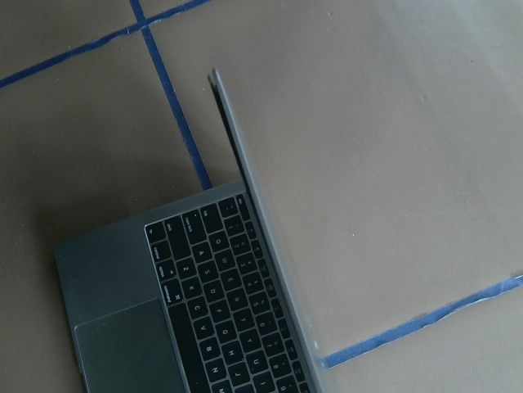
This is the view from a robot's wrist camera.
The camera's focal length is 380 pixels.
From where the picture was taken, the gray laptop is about 0.357 m away.
